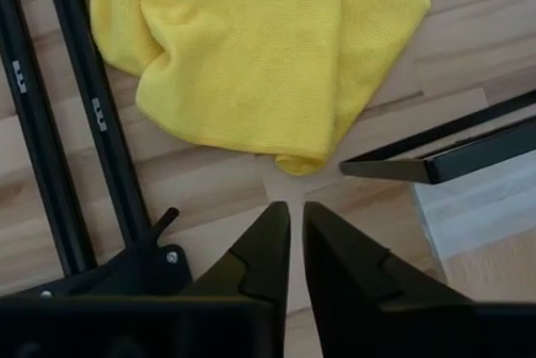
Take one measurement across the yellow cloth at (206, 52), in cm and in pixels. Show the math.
Actual size ≈ 25.0 cm
Edges: (101, 52), (398, 52)
Size in pixels = 398 - 101 = 297 px
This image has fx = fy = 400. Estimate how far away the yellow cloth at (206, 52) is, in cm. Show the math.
Distance = focal length · actual size / size in pixels = 400 · 25.0 / 297 = 33.7 cm
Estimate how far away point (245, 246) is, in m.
0.078
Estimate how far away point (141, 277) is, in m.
0.319
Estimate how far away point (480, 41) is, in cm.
34.4
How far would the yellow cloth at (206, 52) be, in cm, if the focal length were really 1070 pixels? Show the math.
Distance = focal length · actual size / size in pixels = 1070 · 25.0 / 297 = 90.1 cm
